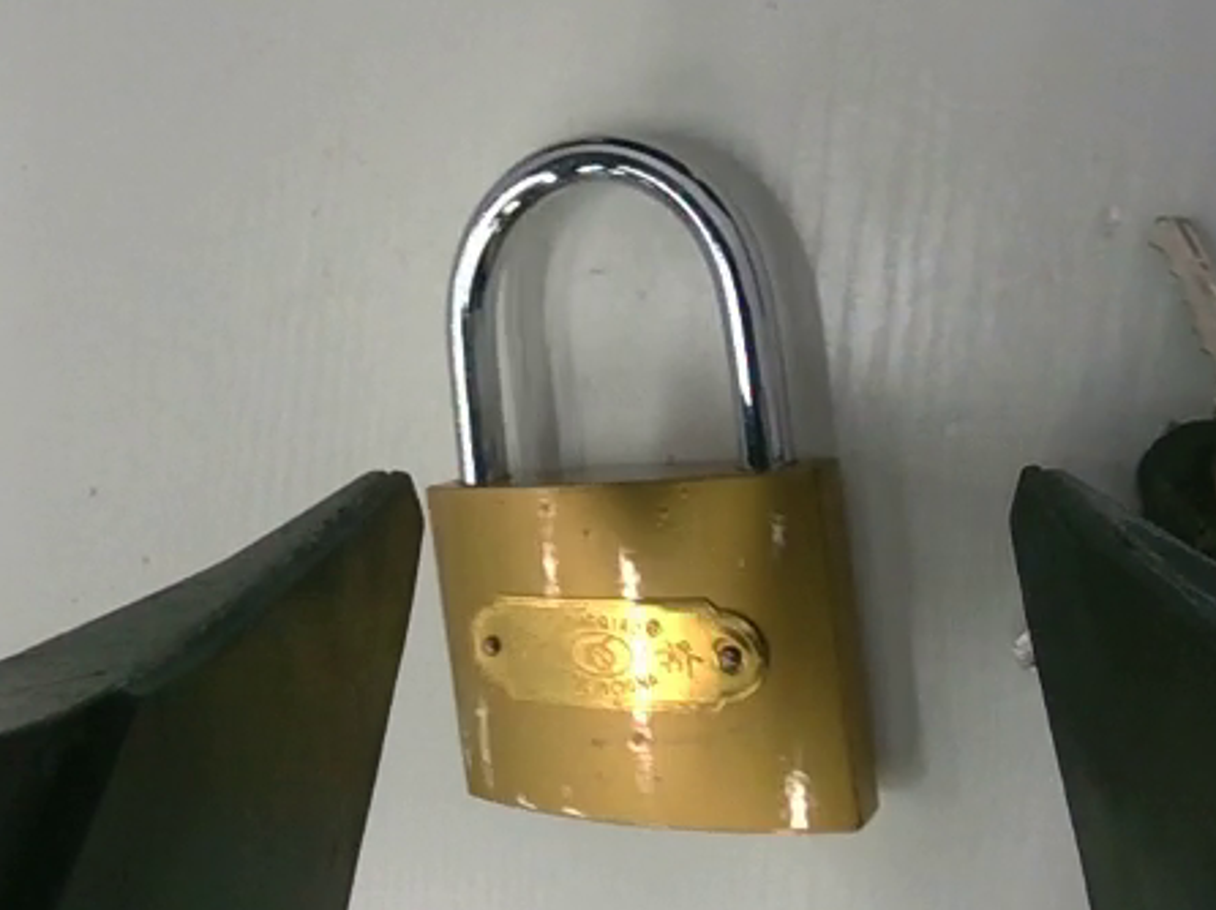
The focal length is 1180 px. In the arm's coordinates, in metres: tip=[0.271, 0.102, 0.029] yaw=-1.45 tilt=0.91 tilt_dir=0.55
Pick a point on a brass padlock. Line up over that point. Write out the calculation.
Brass padlock: at (655, 644)
Going straight down, the gripper lands at: (749, 481)
Error right in the image ≈ -0.013 m
Error up in the image ≈ -0.024 m
Image right, in the arm's axes = (cos(yaw), sin(yaw)) = (cos(-1.45), sin(-1.45)) = (0.121, -0.993)
Image up, in the arm's axes = (-sin(yaw), cos(yaw)) = (0.993, 0.121)
Move = error right × image right + error up × image up = -0.013 × (0.121, -0.993) + (-0.024) × (0.993, 0.121) = (-0.025, 0.010) m
Goal = tip + move = (0.271, 0.102) + (-0.025, 0.010) = (0.246, 0.112) m
Distance to move = √((-0.025)² + 0.010²) = 0.027 m
Lined up before the move (within 0.02 m)? 0.027 ≥ 0.02, so no
